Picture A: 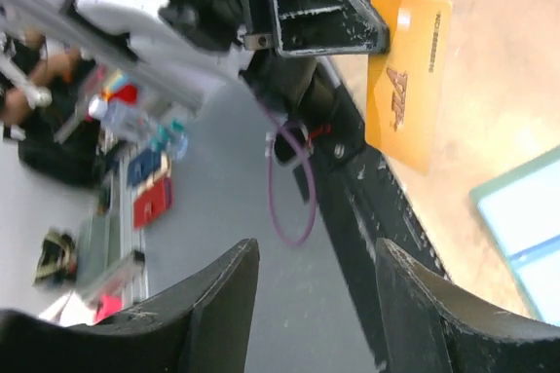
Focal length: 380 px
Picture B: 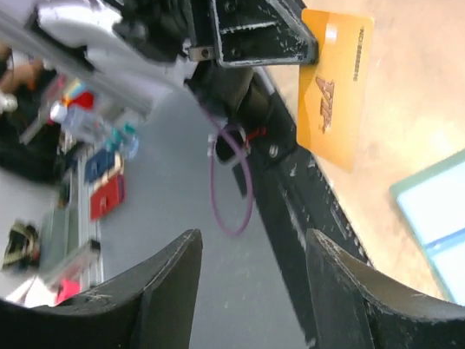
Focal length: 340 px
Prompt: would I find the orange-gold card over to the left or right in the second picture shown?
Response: right

